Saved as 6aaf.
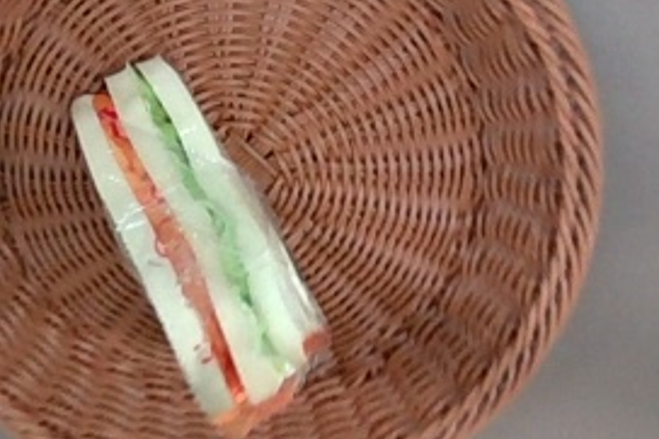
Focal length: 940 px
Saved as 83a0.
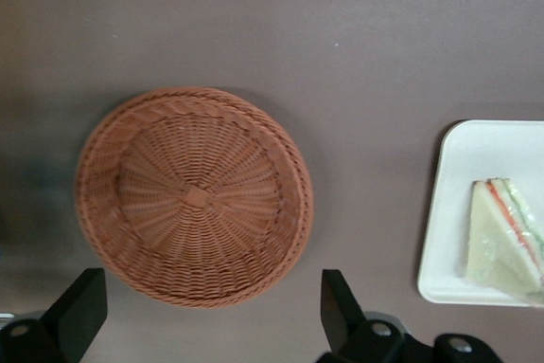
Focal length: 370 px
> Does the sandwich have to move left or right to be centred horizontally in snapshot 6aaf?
right
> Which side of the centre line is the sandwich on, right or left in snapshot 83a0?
right
